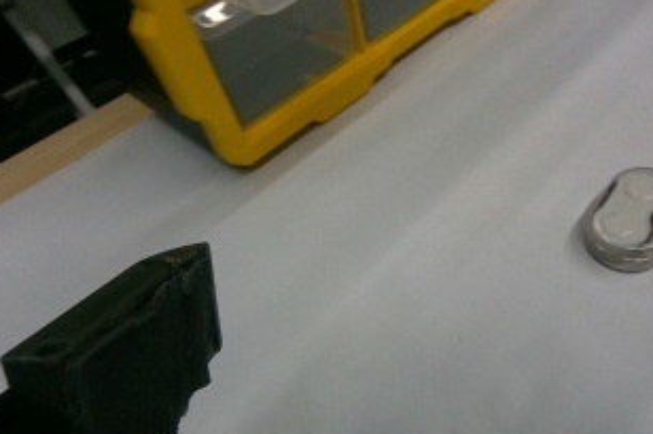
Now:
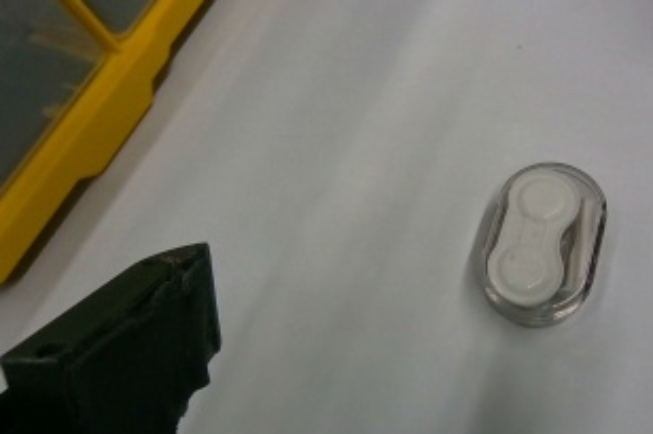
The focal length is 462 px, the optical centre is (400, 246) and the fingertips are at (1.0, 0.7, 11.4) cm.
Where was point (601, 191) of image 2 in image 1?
out of view
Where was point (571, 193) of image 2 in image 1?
out of view
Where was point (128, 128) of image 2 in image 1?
[349, 100]
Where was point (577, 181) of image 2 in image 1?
out of view
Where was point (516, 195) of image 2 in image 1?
[623, 182]
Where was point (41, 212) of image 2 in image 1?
[286, 131]
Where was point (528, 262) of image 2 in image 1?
[624, 220]
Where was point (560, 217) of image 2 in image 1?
out of view
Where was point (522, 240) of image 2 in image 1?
[623, 208]
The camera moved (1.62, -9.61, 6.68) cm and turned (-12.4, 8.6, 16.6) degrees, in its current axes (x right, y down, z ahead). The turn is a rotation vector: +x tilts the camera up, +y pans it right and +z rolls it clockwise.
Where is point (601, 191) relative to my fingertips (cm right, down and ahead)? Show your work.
Same point in image 1: out of view, so can't triangulate
Depth ≈ 17.9 cm
Right of the camera = (x - centre x) × depth / focal length = (601 - 400) × 17.9 / 462 = 7.8 cm
Down from the camera = (y - centre y) × depth / focal length = (191 - 246) × 17.9 / 462 = -2.1 cm
From the fingertips = (right, down, depth) - fingertips = (7.8, -2.1, 17.9) - (1.0, 0.7, 11.4) = (6.8, -2.8, 6.5) cm
Between the fingers? no
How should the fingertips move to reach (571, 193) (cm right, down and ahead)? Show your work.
Same point in image 1: out of view, so can't triangulate
Depth ≈ 17.9 cm
Right of the camera = (x - centre x) × depth / focal length = (571 - 400) × 17.9 / 462 = 6.6 cm
Down from the camera = (y - centre y) × depth / focal length = (193 - 246) × 17.9 / 462 = -2.1 cm
From the fingertips = (right, down, depth) - fingertips = (6.6, -2.1, 17.9) - (1.0, 0.7, 11.4) = (5.6, -2.8, 6.5) cm
Between the fingers? no
